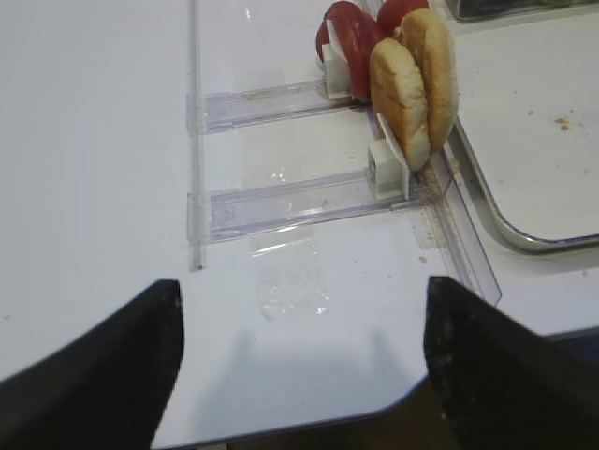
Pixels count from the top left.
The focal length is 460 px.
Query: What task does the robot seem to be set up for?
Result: Assembling a burger or sandwich
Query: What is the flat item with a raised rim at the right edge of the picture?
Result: It is a pale metal tray with rounded corners.
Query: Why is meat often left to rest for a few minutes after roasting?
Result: Resting lets the juices settle so that less runs out when the meat is cut.
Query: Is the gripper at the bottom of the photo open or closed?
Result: Open
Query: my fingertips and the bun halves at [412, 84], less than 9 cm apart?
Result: No.
